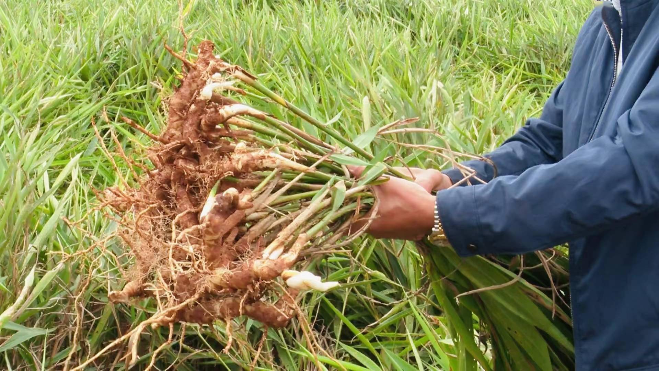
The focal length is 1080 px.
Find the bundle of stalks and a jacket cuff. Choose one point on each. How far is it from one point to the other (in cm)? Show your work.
Bundle of stalks: at (290, 215), depth ~ 150.8 cm
Jacket cuff: at (461, 220), depth ~ 146.7 cm
Difference in the image plane ~ 23.4 cm
Depth difference = 150.8 - 146.7 = 4.1 cm
Distance = sqrt(difference in the image plane**2 + depth difference**2) = sqrt(23.4**2 + 4.1**2) = 23.8 cm
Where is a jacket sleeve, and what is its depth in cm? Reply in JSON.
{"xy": [524, 146], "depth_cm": 177.7}
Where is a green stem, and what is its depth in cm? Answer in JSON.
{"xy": [312, 120], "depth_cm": 161.1}
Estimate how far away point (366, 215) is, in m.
1.538
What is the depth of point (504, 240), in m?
1.454
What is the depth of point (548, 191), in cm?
141.6
